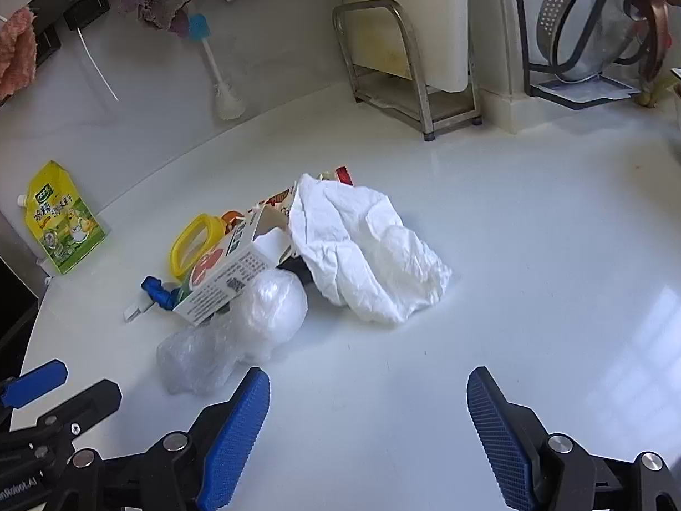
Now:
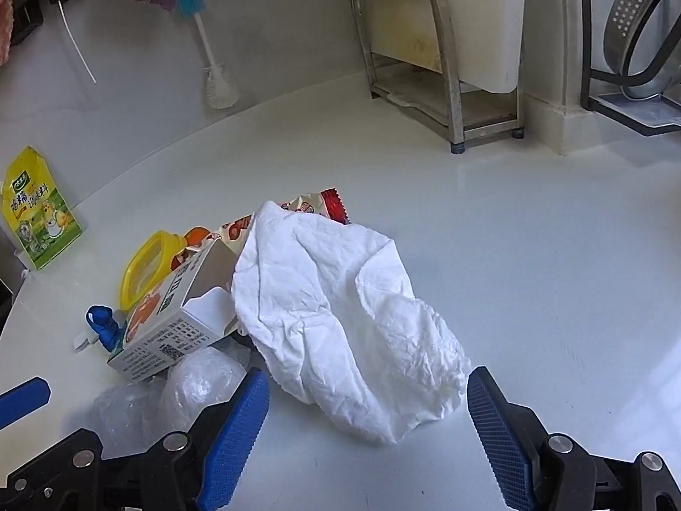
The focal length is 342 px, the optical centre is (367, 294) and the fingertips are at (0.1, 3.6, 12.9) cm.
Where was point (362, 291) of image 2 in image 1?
[371, 225]
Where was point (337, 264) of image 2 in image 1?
[352, 211]
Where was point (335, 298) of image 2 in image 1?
[353, 233]
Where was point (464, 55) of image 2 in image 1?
[426, 64]
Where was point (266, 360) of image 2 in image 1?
[312, 273]
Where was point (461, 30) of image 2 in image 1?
[422, 45]
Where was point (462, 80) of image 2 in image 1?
[427, 84]
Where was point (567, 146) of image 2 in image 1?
[516, 126]
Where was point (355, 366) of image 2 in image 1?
[370, 272]
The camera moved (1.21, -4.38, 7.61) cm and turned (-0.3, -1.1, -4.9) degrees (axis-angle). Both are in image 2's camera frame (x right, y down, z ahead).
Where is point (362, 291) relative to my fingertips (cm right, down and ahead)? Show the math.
In image 1: (371, 225)
Lens distortion: small
Without the rotation = (371, 225) rotated by (0.3, 1.1, 4.9) degrees = (384, 224)
Shift in y = 224 - 291 = -67 px
Pixels from centre = 224 - 294 = -70 px
Depth = (focal length · move down - pixels from centre · move ahead) / shift = (342 · (-4.38) - (-70) · 7.61) / (-67) = (-1497.96 - (-532.7)) / (-67) = -965.26 / (-67) = 14.4 cm
Right of the camera = (x - centre x) · depth / focal length = (362 - 367) · 14.4 / 342 = -0.2 cm
Down from the camera = (y - centre y) · depth / focal length = (291 - 294) · 14.4 / 342 = -0.1 cm
Offset = (right, down, depth) - fingertips = (-0.2, -0.1, 14.4) - (0.1, 3.6, 12.9) = (-0.3, -3.7, 1.5) cm
Between the fingers? no
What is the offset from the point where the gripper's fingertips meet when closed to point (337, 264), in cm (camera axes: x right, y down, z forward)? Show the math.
In image 1: (352, 211)
Lens distortion: small
Without the rotation = (352, 211) rotated by (0.3, 1.1, 4.9) degrees = (366, 208)
Shift in y = 208 - 264 = -56 px
Pixels from centre = 208 - 294 = -86 px
Depth = (focal length · move down - pixels from centre · move ahead) / shift = (342 · (-4.38) - (-86) · 7.61) / (-56) = (-1497.96 - (-654.46)) / (-56) = -843.5 / (-56) = 15.1 cm
Right of the camera = (x - centre x) · depth / focal length = (337 - 367) · 15.1 / 342 = -1.3 cm
Down from the camera = (y - centre y) · depth / focal length = (264 - 294) · 15.1 / 342 = -1.3 cm
Offset = (right, down, depth) - fingertips = (-1.3, -1.3, 15.1) - (0.1, 3.6, 12.9) = (-1.4, -4.9, 2.2) cm
Between the fingers? no
